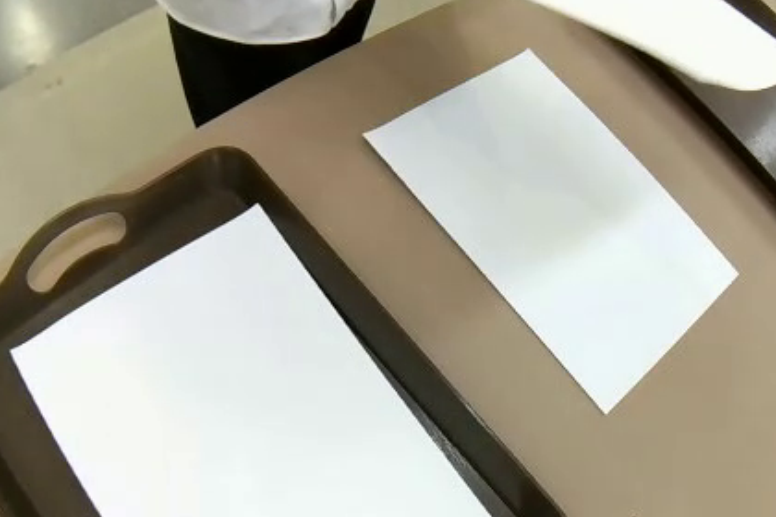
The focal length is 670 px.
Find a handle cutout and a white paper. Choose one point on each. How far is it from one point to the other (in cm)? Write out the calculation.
Handle cutout: at (93, 233), depth ≈ 43.8 cm
White paper: at (566, 222), depth ≈ 54.8 cm
Difference across the image ≈ 35.9 cm
Depth difference = 54.8 - 43.8 = 11.0 cm
Total distance = sqrt(difference across the image^2 + depth difference^2) = sqrt(35.9^2 + 11.0^2) = 37.5 cm
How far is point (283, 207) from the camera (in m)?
0.464
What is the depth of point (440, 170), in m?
0.534
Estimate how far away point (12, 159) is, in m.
1.321
